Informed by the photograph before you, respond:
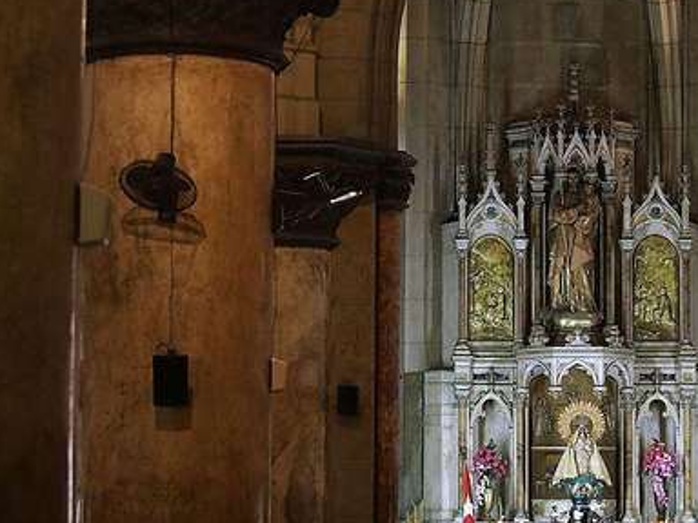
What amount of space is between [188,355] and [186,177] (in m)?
0.91

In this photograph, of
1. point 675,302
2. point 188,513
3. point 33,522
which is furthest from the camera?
point 675,302

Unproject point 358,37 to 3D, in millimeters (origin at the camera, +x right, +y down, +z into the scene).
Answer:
(91, -2037, 23448)

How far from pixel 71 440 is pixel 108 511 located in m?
5.72

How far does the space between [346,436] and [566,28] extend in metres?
11.2

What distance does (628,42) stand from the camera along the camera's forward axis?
33098mm

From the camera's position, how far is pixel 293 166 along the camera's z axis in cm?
2226

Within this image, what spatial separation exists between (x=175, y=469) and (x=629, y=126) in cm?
1943

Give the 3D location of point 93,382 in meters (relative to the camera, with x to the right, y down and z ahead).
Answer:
(-1.30, 0.61, 13.17)

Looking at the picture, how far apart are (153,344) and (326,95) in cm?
1032

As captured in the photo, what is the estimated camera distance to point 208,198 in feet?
43.8

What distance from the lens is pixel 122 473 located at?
13093 mm

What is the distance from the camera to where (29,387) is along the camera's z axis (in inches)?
284

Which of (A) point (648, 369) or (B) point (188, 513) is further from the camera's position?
(A) point (648, 369)

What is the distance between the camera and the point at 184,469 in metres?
13.1

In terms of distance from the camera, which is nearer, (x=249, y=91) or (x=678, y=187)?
(x=249, y=91)

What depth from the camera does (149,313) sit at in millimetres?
13223

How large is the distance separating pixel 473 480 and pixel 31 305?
24033 mm

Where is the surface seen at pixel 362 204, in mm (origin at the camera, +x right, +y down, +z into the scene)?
(124, -519, 23427)

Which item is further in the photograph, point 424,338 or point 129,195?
point 424,338

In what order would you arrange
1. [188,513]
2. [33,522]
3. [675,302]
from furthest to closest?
1. [675,302]
2. [188,513]
3. [33,522]

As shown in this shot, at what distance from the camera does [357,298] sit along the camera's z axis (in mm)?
23451

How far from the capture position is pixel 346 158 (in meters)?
22.6
